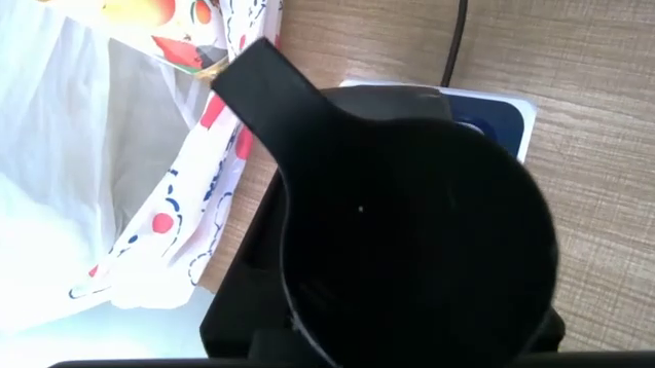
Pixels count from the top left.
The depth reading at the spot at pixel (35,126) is 10 inches.
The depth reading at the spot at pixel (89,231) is 11 inches.
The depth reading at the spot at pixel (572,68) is 7 inches.
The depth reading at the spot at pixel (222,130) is 8 inches.
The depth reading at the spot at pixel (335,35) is 10 inches.
